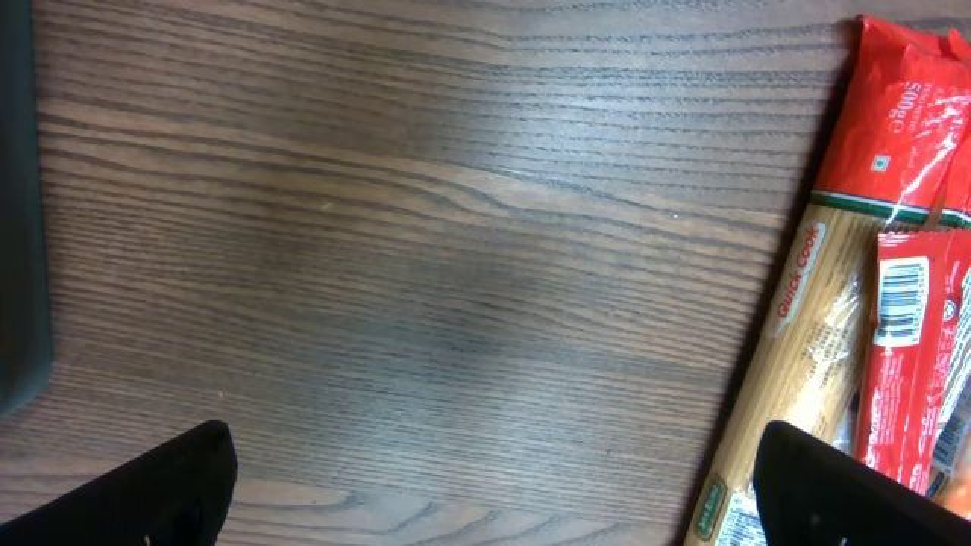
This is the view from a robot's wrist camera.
Q: How far off are the gripper fingertips from the barcode near (x=901, y=305)? Measure in cm. Just the number.
A: 17.0
